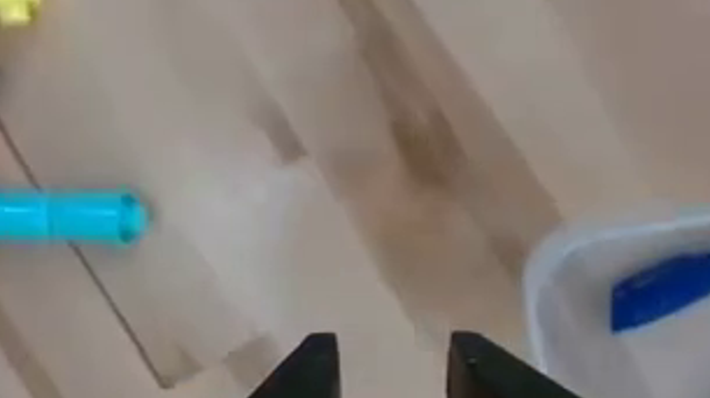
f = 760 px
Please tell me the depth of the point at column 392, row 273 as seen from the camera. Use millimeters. 250 mm
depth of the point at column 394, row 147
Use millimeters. 247 mm
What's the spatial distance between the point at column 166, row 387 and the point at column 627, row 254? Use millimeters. 161 mm
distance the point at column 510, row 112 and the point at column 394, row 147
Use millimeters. 38 mm
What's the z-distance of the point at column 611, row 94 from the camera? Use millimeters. 240 mm
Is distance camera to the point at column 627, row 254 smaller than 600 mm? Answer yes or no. yes
